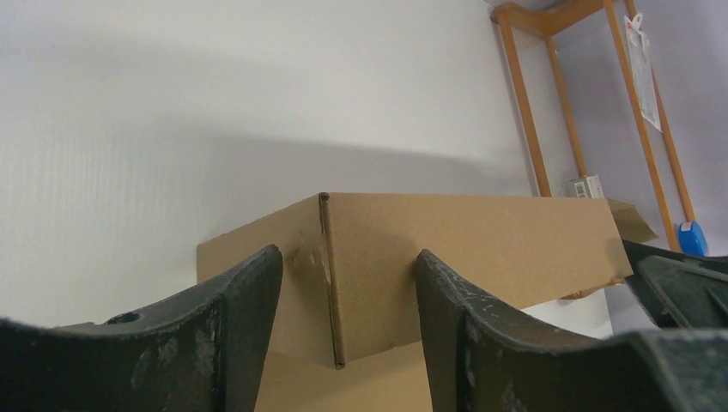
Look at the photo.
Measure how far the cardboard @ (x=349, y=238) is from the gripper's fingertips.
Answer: 15 millimeters
